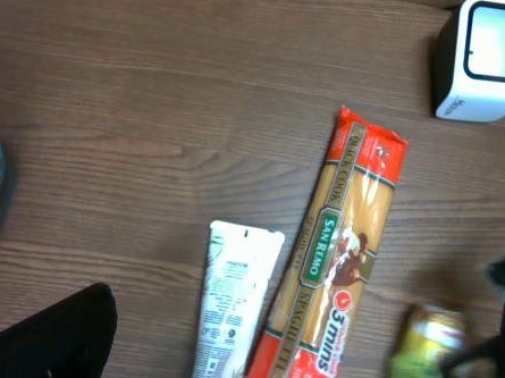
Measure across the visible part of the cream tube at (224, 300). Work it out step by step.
Real size ≈ 5.6 cm
Edge pixels: (203, 298), (261, 305)
Size in pixels = sqrt((261 - 203)^2 + (305 - 298)^2) = 58 px
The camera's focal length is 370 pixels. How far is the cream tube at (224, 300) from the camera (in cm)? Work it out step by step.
Distance = focal length * real size / size in pixels = 370 * 5.6 / 58 = 35.7 cm
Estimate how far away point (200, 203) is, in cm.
39.1
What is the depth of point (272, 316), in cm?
35.0
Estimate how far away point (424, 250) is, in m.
0.413
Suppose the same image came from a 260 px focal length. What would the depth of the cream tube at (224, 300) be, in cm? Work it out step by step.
Distance = focal length * real size / size in pixels = 260 * 5.6 / 58 = 25.1 cm
